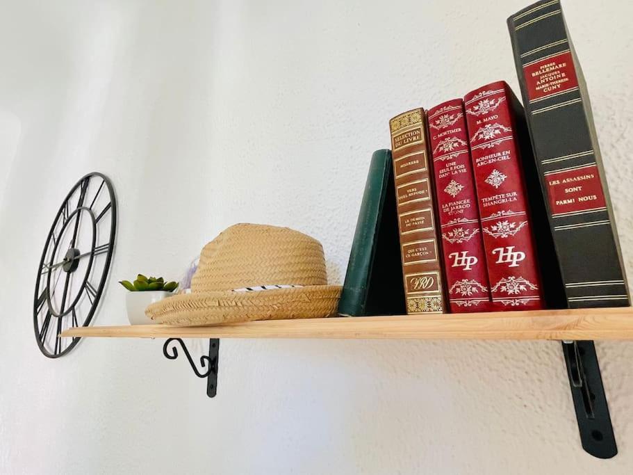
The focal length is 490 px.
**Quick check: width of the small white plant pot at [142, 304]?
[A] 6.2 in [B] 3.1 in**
[B] 3.1 in

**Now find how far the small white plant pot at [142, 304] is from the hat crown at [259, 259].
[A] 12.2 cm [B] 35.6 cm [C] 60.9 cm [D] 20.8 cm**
[B] 35.6 cm

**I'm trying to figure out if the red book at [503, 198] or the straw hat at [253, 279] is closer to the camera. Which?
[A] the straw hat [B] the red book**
[B] the red book

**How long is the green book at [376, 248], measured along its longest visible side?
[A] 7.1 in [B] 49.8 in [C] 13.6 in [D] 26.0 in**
[A] 7.1 in

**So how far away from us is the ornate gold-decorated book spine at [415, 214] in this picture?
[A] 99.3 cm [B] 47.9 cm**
[B] 47.9 cm

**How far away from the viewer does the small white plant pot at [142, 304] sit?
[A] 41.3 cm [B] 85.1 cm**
[B] 85.1 cm

